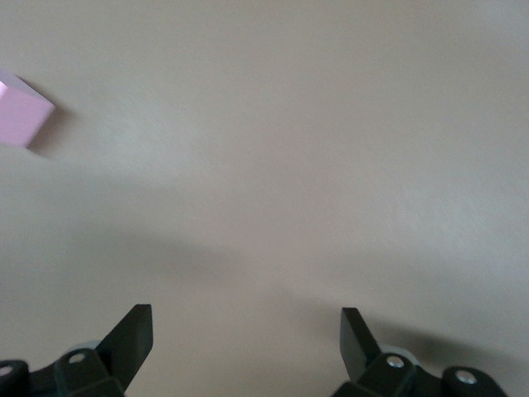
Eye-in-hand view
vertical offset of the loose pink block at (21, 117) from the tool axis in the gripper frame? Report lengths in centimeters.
Up 13.6 centimeters.
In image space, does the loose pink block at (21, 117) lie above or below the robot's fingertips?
Above.
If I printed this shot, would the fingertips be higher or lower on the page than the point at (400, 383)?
Higher.
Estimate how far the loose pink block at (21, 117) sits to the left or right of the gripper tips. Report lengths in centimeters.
Left 24.6 centimeters.
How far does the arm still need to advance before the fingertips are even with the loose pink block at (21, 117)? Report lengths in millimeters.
About 179 millimeters.
